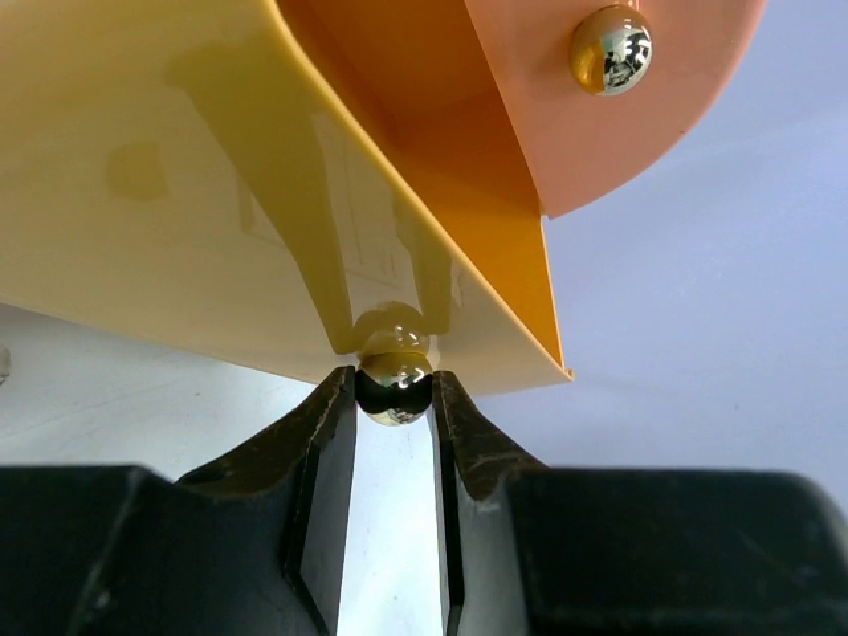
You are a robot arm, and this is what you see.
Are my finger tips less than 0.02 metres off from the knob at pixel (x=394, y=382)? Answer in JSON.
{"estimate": true}
